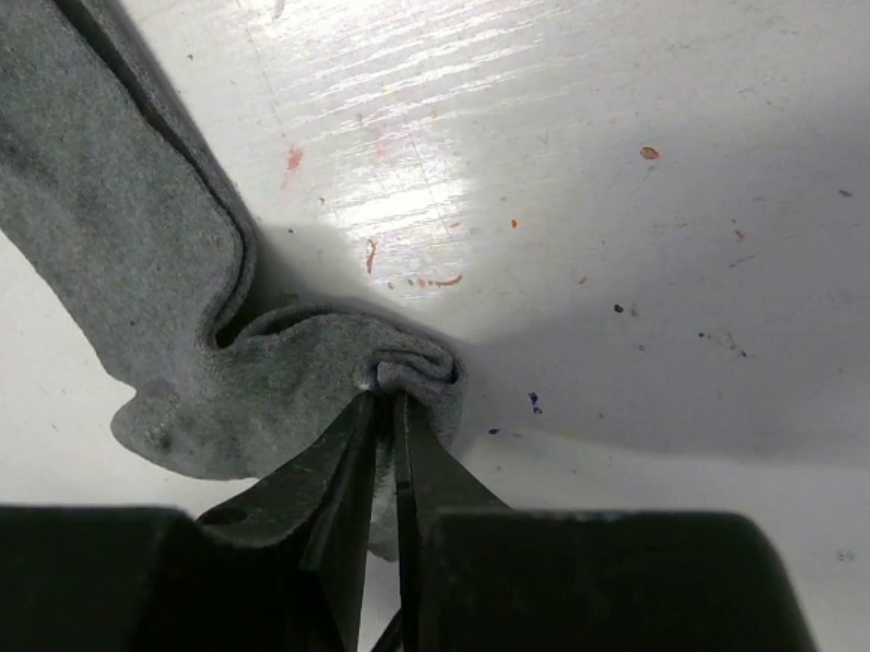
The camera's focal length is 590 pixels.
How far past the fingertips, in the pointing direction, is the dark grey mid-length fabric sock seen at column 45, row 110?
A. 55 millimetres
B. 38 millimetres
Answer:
A
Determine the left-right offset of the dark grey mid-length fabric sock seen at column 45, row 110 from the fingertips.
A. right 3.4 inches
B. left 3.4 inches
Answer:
B
